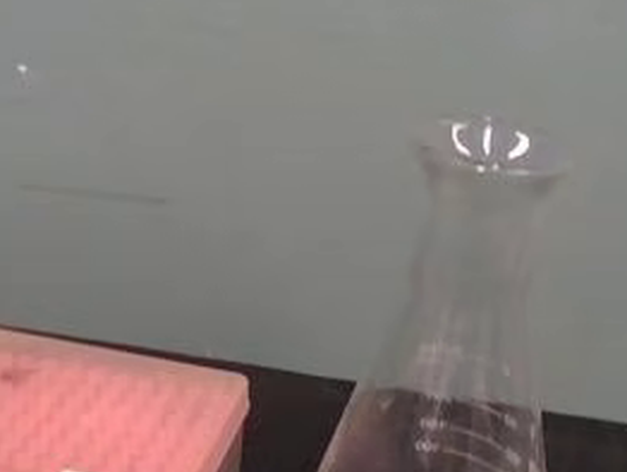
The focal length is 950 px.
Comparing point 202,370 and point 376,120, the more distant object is point 376,120.
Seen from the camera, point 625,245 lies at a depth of 651 mm.
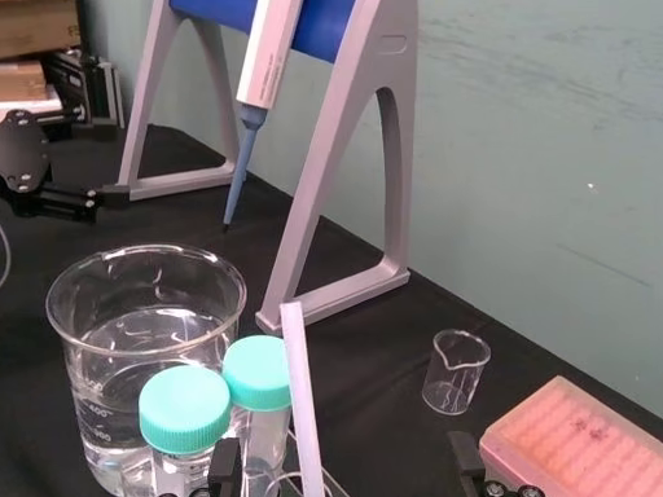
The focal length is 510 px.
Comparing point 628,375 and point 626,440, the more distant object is point 628,375.
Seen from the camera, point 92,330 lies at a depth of 264 mm.
